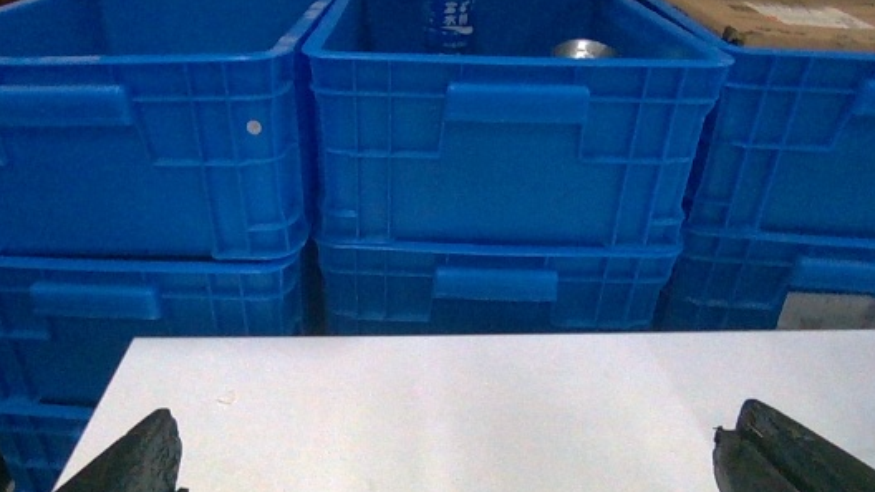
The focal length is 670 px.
end effector tip to the large blue crate at (507,143) distance:
43.7 centimetres
